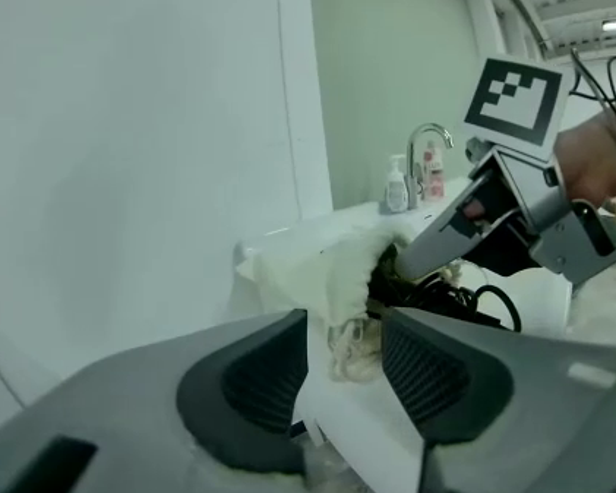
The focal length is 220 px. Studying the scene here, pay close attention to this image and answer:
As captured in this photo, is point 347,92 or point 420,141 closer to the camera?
point 347,92

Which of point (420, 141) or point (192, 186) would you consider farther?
point (420, 141)

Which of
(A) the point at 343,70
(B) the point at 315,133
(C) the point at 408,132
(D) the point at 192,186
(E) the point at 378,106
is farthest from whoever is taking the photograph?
(C) the point at 408,132

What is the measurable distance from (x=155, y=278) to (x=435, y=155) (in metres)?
0.854

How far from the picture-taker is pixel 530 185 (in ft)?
0.275

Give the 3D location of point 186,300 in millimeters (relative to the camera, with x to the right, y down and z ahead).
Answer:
(-271, 126, 482)

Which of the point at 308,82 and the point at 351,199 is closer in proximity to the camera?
the point at 308,82

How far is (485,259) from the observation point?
158 millimetres

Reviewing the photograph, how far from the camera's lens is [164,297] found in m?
0.460

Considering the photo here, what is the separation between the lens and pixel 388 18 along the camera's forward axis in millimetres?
637

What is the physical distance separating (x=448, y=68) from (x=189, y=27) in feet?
4.389

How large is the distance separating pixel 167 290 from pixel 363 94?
34.73 inches

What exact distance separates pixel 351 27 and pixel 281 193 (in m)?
0.768

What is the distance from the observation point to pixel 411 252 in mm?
160

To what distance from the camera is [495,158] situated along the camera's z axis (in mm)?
100

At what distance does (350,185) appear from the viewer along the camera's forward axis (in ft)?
2.501

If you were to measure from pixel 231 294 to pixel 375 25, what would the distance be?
1.147 meters

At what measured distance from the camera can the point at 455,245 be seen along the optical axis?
136 millimetres

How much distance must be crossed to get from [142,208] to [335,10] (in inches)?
36.88

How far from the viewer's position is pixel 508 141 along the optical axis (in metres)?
0.086

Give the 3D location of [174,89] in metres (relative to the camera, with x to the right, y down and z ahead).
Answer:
(-0.288, -0.303, 0.358)

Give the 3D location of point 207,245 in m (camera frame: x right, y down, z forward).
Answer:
(-0.217, 0.001, 0.471)

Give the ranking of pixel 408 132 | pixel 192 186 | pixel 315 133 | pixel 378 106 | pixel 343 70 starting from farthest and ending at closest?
pixel 408 132
pixel 378 106
pixel 343 70
pixel 315 133
pixel 192 186
